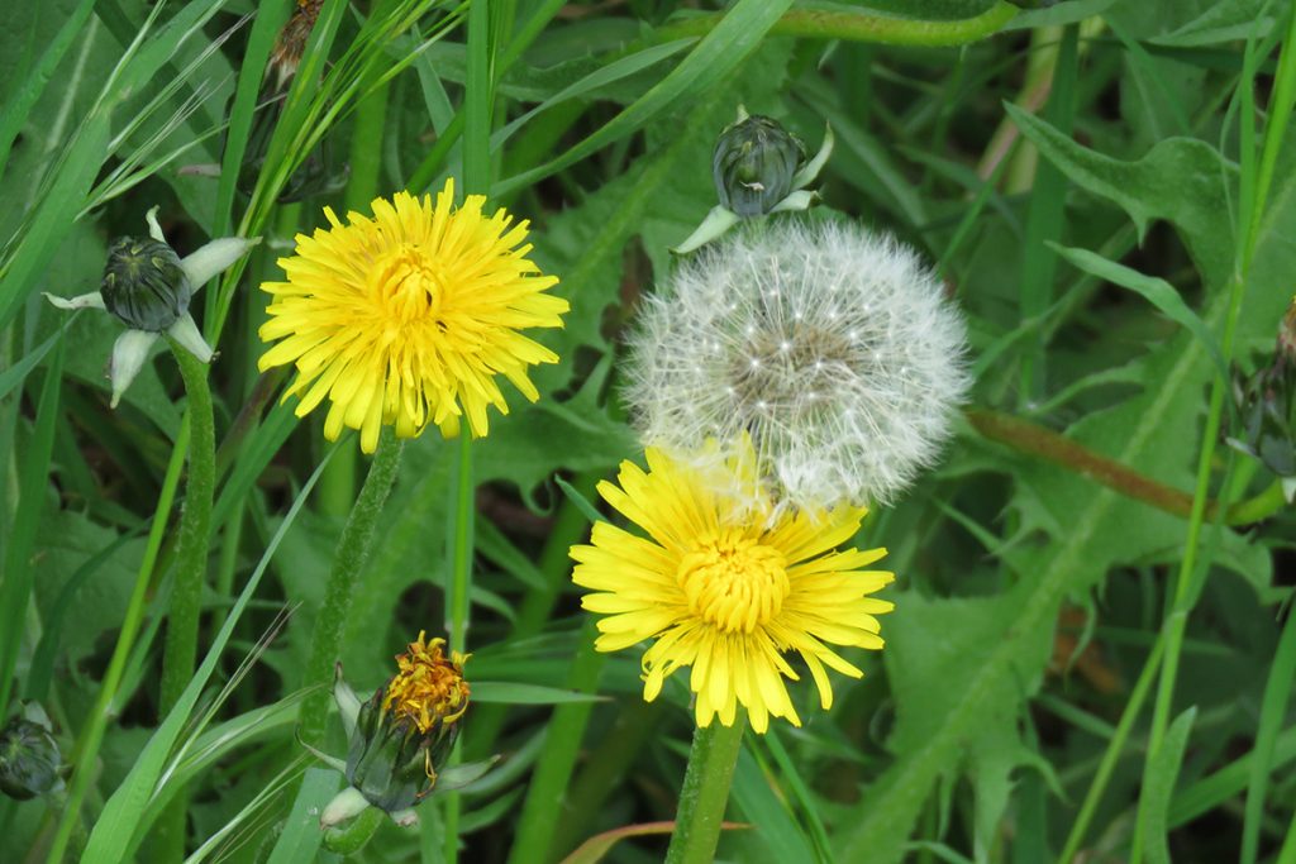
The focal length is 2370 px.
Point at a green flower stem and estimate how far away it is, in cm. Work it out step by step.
Position in the image: (344, 585)
Endpoints: (304, 740), (389, 429)
Span in the image = √((389 - 304)² + (740 - 429)²) = 322 px
True span ≈ 4.2 cm
Depth = focal length · true span / span in the image = 2370 · 4.2 / 322 = 30.9 cm
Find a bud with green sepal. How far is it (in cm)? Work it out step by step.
Position in the image: (400, 739)
Endpoints: (348, 843), (442, 640)
Span in the image = √((442 - 348)² + (843 - 640)²) = 224 px
True span ≈ 2.7 cm
Depth = focal length · true span / span in the image = 2370 · 2.7 / 224 = 28.6 cm
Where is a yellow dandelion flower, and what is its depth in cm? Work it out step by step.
Position in the image: (727, 588)
Endpoints: (592, 534), (877, 648)
Span in the image = √((877 - 592)² + (648 - 534)²) = 307 px
True span ≈ 3.8 cm
Depth = focal length · true span / span in the image = 2370 · 3.8 / 307 = 29.3 cm
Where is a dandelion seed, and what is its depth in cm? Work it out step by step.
Position in the image: (823, 372)
Endpoints: (632, 340), (966, 380)
Span in the image = √((966 - 632)² + (380 - 340)²) = 336 px
True span ≈ 4.4 cm
Depth = focal length · true span / span in the image = 2370 · 4.4 / 336 = 31.0 cm
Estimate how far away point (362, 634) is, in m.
0.370
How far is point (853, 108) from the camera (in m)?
0.401
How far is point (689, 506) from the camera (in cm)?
29.9
